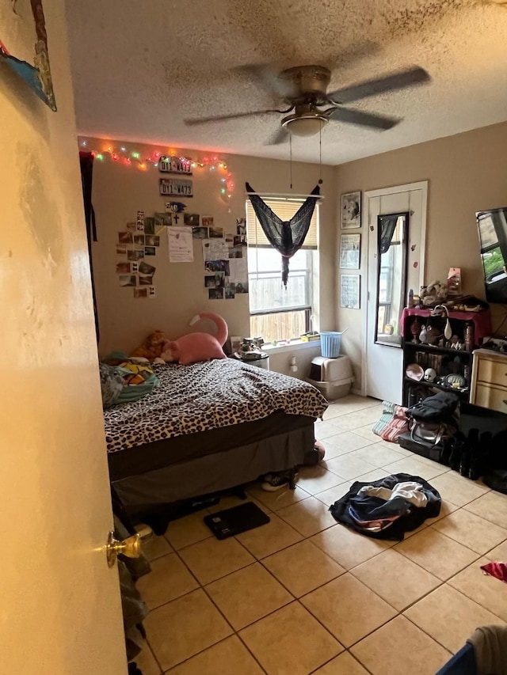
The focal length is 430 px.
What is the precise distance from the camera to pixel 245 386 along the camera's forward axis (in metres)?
2.98

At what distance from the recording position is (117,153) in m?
3.53

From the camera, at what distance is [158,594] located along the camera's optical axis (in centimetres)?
207

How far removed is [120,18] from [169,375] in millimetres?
2263

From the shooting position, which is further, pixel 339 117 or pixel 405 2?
pixel 339 117

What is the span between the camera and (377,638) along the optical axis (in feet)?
5.92

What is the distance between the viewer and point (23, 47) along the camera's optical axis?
531 millimetres

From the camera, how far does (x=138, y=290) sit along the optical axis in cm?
377

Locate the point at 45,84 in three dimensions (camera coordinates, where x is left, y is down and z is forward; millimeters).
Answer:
(286, -349, 588)

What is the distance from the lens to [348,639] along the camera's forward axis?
181 centimetres

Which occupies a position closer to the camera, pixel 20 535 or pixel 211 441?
pixel 20 535

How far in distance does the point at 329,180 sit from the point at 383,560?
152 inches

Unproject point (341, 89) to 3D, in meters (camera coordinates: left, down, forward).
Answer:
(-0.51, -1.43, 2.47)

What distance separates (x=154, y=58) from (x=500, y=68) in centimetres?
180

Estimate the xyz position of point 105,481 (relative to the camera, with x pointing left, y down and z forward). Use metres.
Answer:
(0.34, 0.33, 0.98)

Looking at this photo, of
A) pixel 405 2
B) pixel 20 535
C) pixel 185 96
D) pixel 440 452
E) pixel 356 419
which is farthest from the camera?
pixel 356 419

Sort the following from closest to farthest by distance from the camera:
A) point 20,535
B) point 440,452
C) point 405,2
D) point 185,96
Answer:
point 20,535 → point 405,2 → point 185,96 → point 440,452

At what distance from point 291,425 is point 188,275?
5.94ft

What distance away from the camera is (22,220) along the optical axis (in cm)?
51

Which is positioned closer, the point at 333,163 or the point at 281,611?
the point at 281,611

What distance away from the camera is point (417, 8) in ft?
5.58

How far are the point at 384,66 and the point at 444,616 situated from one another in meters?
2.68

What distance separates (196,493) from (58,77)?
2.30m
